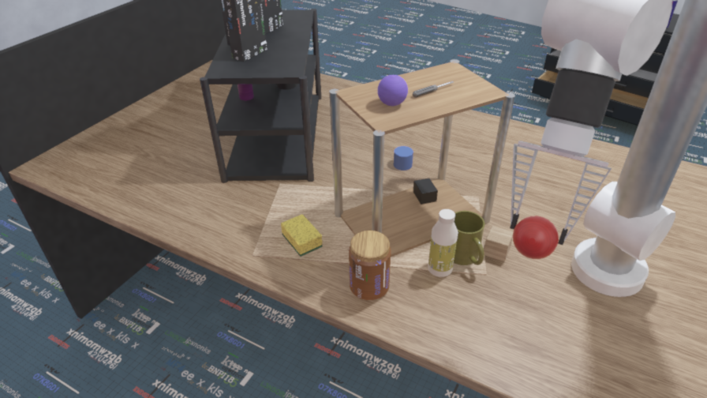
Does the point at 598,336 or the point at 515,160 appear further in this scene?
the point at 598,336

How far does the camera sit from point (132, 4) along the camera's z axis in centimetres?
156.7

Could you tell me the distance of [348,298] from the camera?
1.039m

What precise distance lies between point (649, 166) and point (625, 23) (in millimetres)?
342

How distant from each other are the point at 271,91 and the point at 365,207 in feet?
1.406

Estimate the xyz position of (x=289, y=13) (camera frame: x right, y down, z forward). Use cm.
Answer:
(-18.3, -52.6, 148.9)

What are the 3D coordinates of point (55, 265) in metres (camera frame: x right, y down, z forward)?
(-0.913, 0.204, 1.605)

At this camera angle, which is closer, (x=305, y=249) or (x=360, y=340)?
(x=305, y=249)

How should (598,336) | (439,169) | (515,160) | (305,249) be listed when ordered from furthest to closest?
1. (439,169)
2. (305,249)
3. (598,336)
4. (515,160)

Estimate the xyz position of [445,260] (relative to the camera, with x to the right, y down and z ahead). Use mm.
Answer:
(184, 124, 1049)

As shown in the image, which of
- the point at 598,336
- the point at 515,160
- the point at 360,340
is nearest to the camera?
the point at 515,160

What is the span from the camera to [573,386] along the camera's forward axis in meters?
0.883

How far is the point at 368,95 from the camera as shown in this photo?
1.018 meters

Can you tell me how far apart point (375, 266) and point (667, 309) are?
573 millimetres

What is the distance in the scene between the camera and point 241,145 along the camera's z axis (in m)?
1.451

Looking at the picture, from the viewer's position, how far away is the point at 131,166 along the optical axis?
140.5 centimetres

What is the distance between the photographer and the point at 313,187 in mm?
1319

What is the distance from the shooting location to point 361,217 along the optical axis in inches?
47.84

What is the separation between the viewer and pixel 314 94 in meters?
1.715

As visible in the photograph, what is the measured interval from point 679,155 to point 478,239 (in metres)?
0.374

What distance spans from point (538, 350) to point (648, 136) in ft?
1.349

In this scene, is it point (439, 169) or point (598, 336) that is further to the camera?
point (439, 169)

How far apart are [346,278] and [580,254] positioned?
48.4 centimetres
